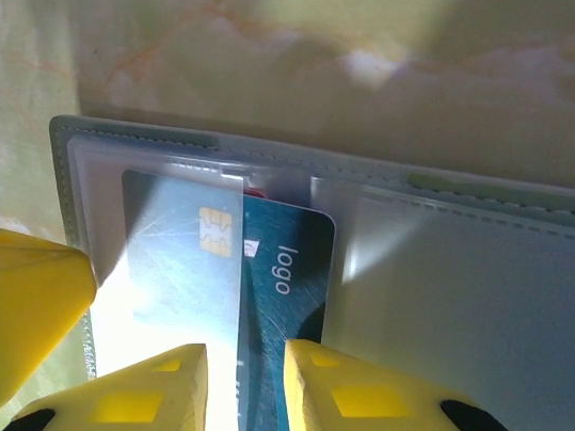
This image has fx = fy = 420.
What lateral direction should the gripper take to retreat from the card holder at 452,293?
=> Left.
I'm trying to figure out the layout here. Is the blue credit card at 289,238 on the left or the right of the card holder at 452,293 in the photo?
=> Left.
